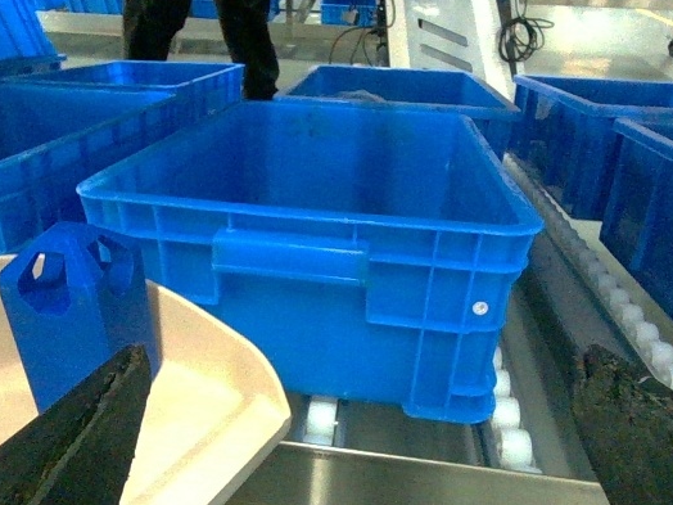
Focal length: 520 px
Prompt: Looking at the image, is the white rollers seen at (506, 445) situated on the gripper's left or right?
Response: right

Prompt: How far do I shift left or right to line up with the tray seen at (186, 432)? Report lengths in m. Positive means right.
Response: -0.066

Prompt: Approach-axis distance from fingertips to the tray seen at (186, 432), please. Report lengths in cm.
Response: 8.6

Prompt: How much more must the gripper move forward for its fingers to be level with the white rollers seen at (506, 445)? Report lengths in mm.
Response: 181

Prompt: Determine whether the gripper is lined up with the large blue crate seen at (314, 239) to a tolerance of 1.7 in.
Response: no

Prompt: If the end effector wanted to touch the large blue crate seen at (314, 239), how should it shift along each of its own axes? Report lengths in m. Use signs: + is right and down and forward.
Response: -0.008, 0.093, 0.217

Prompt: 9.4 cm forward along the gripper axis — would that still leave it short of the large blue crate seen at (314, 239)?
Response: yes

